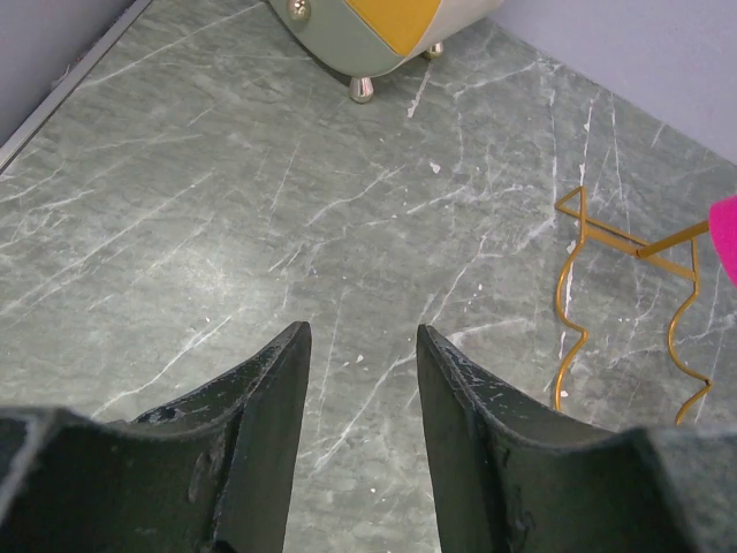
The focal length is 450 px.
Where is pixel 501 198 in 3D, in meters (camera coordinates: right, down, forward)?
(0.145, -0.088, 0.487)

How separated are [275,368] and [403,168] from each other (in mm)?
382

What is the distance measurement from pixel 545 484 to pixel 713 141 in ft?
2.595

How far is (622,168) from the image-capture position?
22.52 inches

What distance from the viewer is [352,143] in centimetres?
45.0

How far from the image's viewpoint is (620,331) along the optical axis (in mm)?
477

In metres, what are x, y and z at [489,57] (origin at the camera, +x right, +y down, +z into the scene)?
(0.155, -0.281, 0.564)

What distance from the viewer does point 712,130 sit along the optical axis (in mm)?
631

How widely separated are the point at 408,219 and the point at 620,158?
1.096ft

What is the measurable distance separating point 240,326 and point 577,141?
47.0 cm

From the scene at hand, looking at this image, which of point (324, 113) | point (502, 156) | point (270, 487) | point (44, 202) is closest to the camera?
point (270, 487)

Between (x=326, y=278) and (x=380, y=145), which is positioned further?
(x=380, y=145)

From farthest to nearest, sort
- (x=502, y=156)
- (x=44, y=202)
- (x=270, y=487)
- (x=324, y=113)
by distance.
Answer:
(x=502, y=156)
(x=324, y=113)
(x=44, y=202)
(x=270, y=487)

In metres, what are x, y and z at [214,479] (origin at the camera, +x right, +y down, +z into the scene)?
(-0.023, 0.030, 0.068)

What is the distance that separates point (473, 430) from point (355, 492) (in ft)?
0.950

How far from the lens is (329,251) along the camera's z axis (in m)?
0.400

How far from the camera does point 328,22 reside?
0.406m

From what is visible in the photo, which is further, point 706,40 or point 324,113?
point 706,40

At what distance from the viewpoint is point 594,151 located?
0.565 m

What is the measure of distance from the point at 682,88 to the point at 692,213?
0.168 m

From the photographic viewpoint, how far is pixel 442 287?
425 mm

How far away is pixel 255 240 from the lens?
1.251 feet

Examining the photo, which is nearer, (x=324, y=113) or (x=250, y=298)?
(x=250, y=298)
